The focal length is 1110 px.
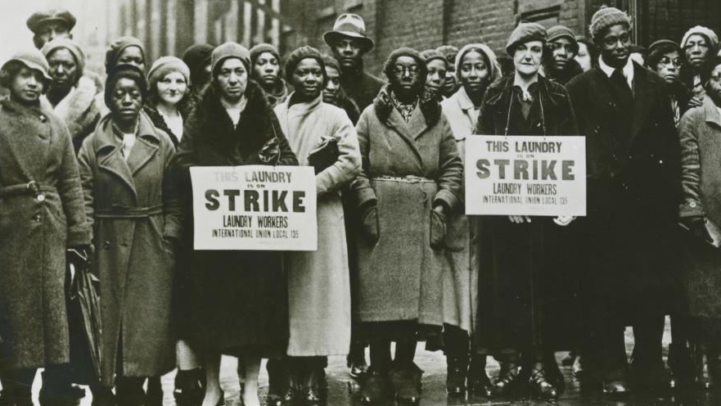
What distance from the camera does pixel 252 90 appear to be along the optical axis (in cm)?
650

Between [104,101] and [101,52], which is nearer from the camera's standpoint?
[104,101]

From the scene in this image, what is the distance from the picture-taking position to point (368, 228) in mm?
6861

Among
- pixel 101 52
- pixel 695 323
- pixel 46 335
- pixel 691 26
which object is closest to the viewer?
pixel 46 335

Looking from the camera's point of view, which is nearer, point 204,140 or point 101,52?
point 204,140

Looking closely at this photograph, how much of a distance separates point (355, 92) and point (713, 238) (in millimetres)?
2754

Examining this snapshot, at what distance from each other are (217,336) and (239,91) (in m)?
1.44

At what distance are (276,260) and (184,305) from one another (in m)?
0.60

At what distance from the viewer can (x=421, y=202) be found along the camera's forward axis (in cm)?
702

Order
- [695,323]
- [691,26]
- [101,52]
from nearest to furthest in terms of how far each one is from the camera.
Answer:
[695,323]
[691,26]
[101,52]

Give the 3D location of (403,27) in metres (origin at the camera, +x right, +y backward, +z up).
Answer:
(0.57, -14.54, 2.31)

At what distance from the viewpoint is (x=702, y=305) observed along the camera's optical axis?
7299 mm

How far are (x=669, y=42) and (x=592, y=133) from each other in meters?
1.35

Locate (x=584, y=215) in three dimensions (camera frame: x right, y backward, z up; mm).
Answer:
(1429, -7047, -81)

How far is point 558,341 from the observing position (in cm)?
710

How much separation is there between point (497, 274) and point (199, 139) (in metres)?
2.10

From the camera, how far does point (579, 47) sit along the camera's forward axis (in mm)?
8406

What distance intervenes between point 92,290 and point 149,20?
1440 centimetres

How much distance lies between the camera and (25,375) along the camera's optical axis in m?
6.30

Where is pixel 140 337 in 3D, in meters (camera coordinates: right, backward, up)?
(-1.27, -6.42, -0.78)

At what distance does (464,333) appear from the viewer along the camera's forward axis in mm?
7475

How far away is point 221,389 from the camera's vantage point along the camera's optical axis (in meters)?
6.69

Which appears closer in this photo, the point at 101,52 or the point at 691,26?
the point at 691,26
